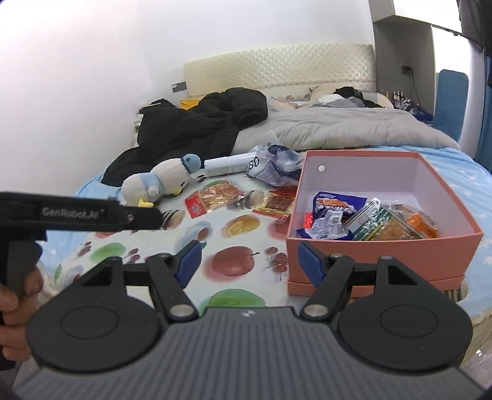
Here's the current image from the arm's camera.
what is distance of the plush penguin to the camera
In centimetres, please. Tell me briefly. Close to 64.1 centimeters.
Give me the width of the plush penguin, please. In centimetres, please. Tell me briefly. roughly 9.6 centimeters
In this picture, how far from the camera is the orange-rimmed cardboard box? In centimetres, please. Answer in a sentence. The depth is 49.2 centimeters.
